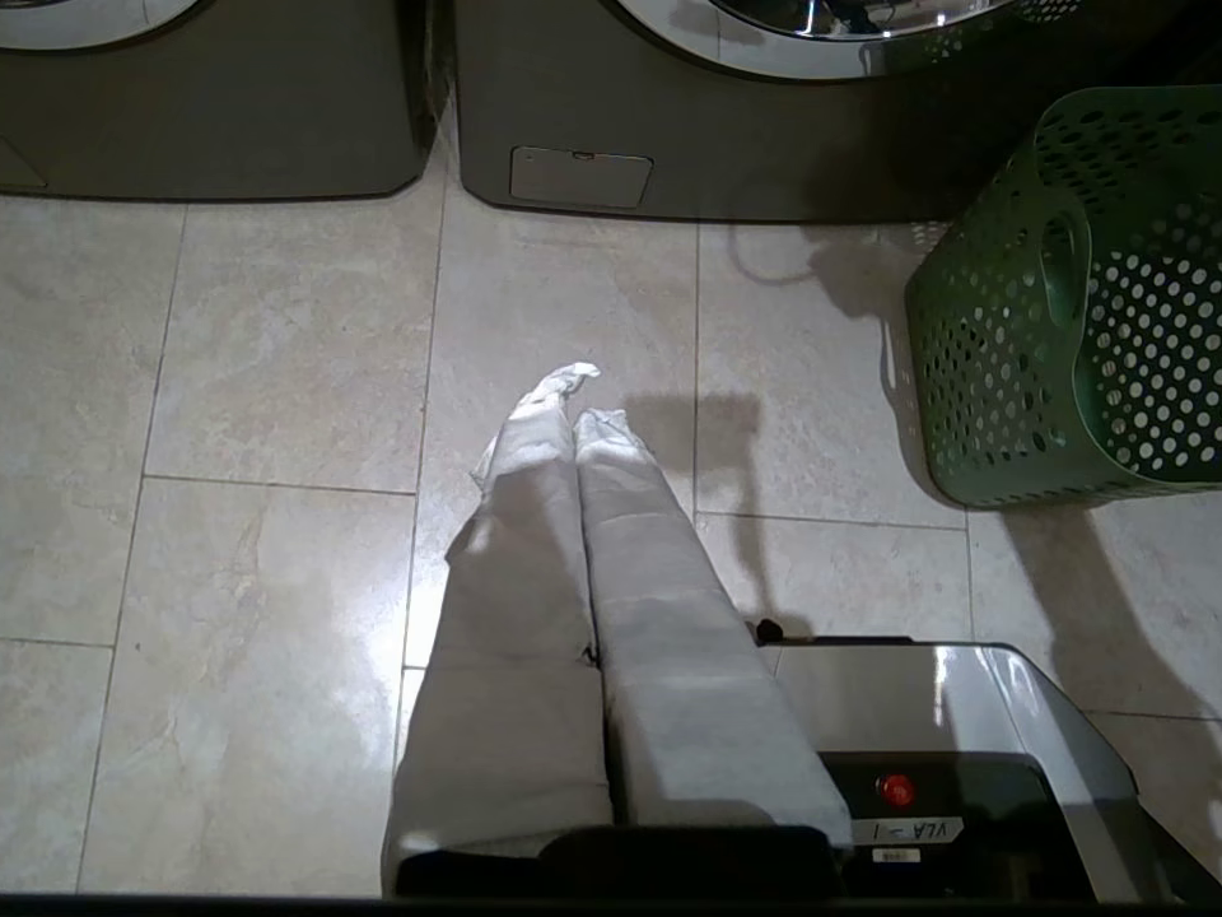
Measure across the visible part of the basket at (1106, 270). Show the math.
Real span ≈ 40.0 cm
Edges: (1106, 88), (1106, 501)
Span in pixels = 501 − 88 = 413 px
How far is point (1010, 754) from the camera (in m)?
0.714
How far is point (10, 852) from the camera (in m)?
0.940
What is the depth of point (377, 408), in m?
1.053
